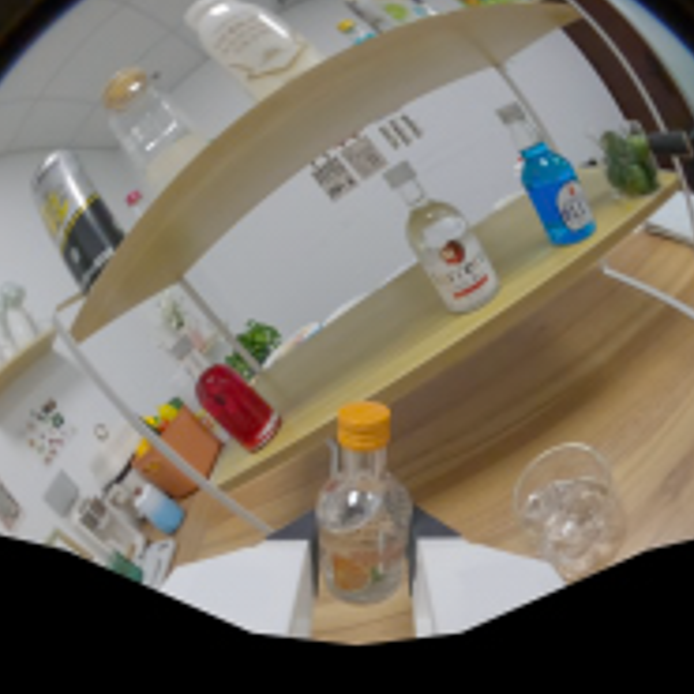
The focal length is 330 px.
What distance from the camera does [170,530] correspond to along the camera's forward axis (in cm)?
55.2

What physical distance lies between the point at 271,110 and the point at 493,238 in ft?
0.724

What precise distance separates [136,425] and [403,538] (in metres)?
0.200

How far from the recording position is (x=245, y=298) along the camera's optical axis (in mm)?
2073

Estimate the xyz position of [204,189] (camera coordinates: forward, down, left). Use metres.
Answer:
(0.168, -0.095, 0.087)

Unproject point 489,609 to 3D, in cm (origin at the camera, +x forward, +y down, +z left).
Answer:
(5.2, 6.2, -3.3)

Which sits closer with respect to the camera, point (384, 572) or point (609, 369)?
point (384, 572)

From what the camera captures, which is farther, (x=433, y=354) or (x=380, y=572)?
(x=433, y=354)

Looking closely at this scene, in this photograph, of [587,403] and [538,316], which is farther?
[538,316]

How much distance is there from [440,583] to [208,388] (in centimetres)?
19.4

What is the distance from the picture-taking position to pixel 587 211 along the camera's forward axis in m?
0.152

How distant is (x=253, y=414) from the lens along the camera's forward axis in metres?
0.226

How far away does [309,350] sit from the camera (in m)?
0.350

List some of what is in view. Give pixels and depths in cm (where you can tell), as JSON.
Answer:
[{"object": "black can", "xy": [76, 219]}, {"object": "clear glass", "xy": [564, 504]}, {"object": "small clear bottle", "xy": [362, 527]}, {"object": "clear jar", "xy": [148, 118]}, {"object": "orange pot", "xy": [166, 470], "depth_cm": 62.1}, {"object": "blue bottle", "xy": [553, 193], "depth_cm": 15.4}]

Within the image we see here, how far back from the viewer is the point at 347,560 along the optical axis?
0.102 meters

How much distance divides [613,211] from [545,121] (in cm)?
231.7

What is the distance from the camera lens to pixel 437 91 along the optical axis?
150.7cm

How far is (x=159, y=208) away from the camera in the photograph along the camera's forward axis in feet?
0.485
